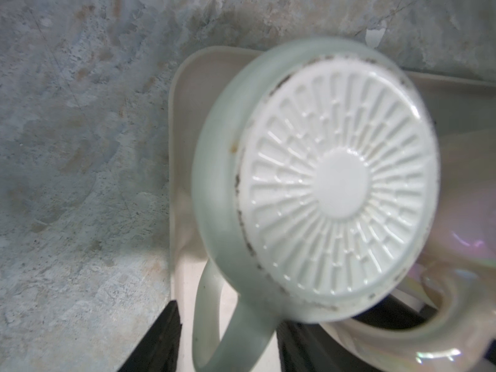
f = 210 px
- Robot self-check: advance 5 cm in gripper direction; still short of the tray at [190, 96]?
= Yes.
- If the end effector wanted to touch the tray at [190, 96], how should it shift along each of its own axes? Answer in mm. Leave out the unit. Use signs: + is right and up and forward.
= -25, 77, 91
